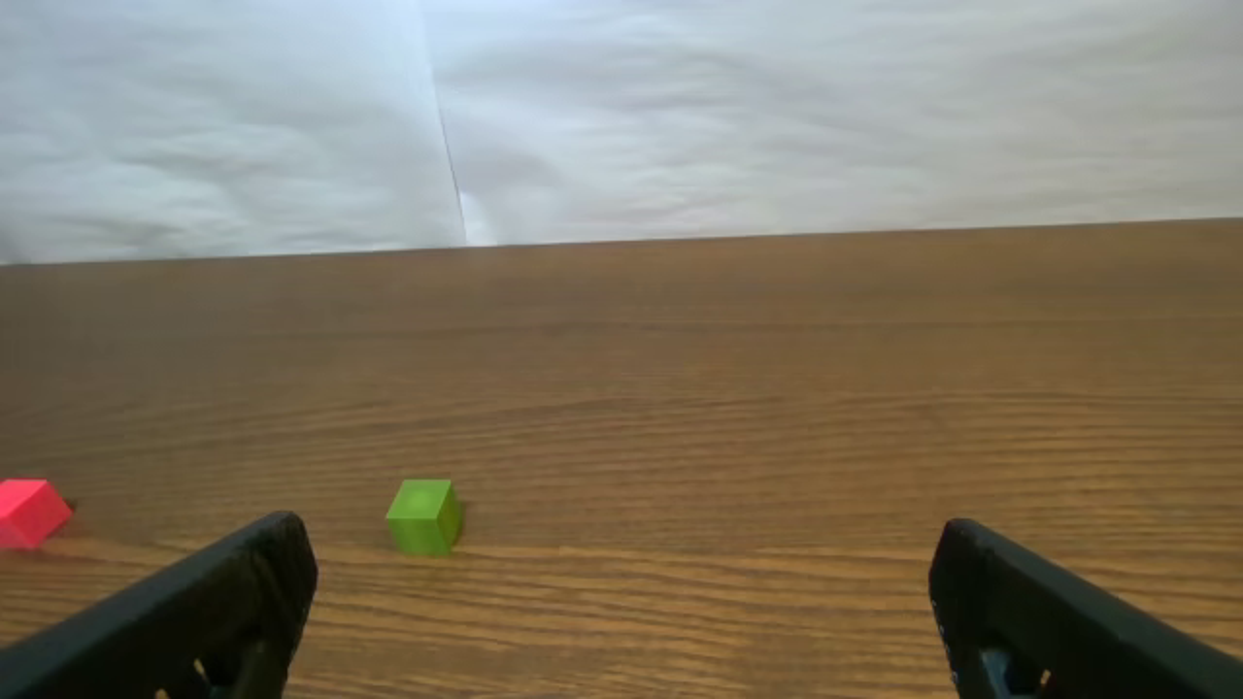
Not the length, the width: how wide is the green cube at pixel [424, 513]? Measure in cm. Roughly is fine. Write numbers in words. Three centimetres
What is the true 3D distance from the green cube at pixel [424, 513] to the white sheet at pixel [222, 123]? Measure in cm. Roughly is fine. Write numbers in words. Fifty-two centimetres
